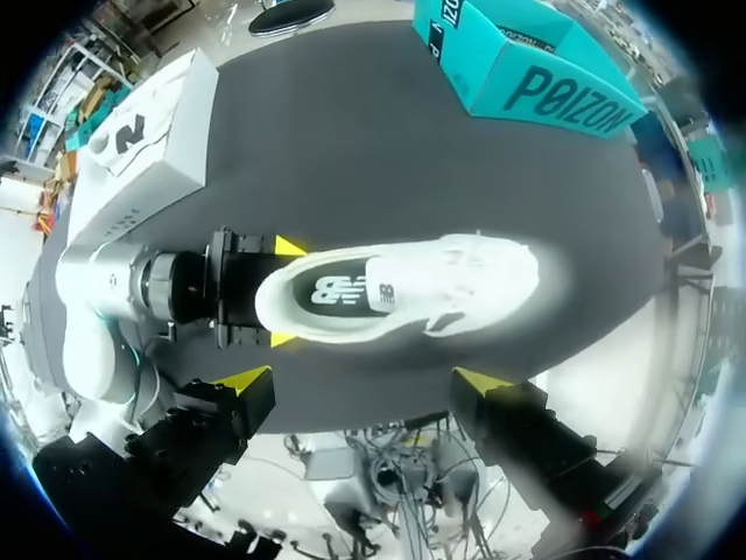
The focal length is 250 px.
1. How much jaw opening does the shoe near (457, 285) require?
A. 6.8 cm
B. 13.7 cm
A
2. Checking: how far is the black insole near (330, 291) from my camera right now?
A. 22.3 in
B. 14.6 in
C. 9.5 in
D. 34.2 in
C
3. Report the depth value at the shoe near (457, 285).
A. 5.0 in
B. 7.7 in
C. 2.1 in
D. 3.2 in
B
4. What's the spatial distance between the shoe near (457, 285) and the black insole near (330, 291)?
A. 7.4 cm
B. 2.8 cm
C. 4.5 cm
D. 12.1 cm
D
